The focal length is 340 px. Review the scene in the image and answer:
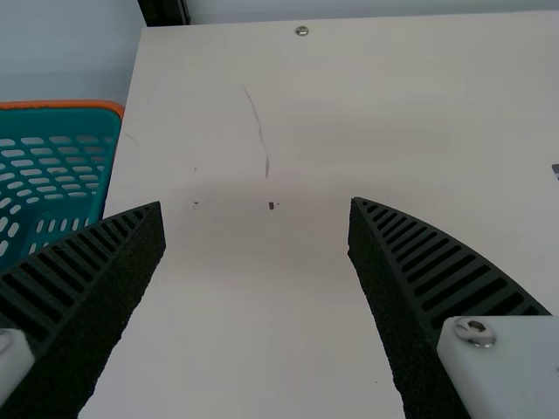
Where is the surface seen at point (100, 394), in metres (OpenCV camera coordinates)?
(-0.110, 0.117, 0.207)

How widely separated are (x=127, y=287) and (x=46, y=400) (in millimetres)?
39

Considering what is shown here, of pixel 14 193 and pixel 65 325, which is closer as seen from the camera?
pixel 65 325

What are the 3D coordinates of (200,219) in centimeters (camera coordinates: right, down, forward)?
(-6.0, 1.2, 25.9)

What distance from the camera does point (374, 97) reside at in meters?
0.315

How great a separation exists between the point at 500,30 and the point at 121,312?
0.441 m

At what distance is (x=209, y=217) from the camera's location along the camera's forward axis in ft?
0.854

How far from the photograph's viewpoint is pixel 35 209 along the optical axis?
0.492m

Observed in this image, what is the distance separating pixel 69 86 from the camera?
1.603ft

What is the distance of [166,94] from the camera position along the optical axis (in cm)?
31.6

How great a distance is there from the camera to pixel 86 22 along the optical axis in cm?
40.8

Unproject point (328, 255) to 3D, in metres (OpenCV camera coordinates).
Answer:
(0.036, 0.037, 0.248)

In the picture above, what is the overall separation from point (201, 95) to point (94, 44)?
0.229 meters

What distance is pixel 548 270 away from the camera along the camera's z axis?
24.5 centimetres

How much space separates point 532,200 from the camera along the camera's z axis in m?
0.270

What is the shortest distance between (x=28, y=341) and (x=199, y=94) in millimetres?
281

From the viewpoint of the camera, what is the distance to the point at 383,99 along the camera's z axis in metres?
0.314

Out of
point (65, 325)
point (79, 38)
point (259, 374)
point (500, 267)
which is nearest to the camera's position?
point (65, 325)

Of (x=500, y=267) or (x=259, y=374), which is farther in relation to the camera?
(x=500, y=267)

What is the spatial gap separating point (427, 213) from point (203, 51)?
0.263 meters

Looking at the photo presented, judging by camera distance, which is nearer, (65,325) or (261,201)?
(65,325)

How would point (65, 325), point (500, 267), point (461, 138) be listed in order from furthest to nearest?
point (461, 138)
point (500, 267)
point (65, 325)

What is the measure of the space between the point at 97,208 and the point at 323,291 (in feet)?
0.653
